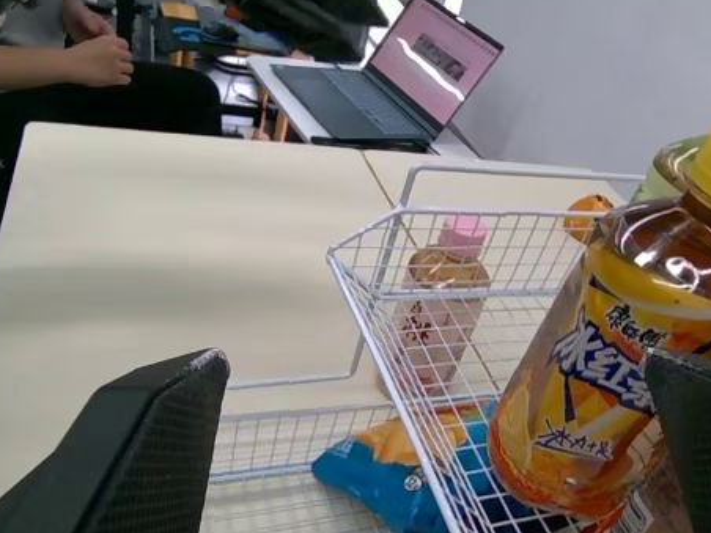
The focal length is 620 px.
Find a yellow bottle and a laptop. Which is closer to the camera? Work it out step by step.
Yellow bottle: at (675, 272), depth ≈ 17.4 cm
Laptop: at (430, 60), depth ≈ 116.2 cm
Comparison: 17.4 < 116.2
Closer to the camera: yellow bottle
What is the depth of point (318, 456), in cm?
40.6
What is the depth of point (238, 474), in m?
0.385
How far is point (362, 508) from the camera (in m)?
0.381
